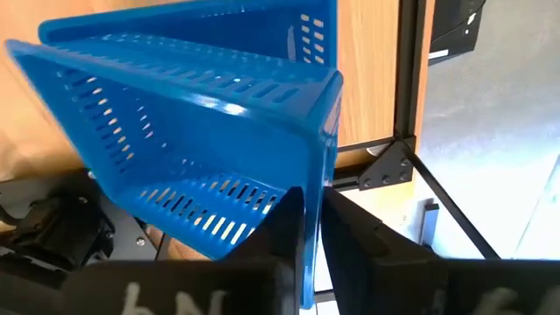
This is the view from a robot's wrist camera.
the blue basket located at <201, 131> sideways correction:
5.9 cm left
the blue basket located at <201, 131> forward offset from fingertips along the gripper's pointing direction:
7.2 cm
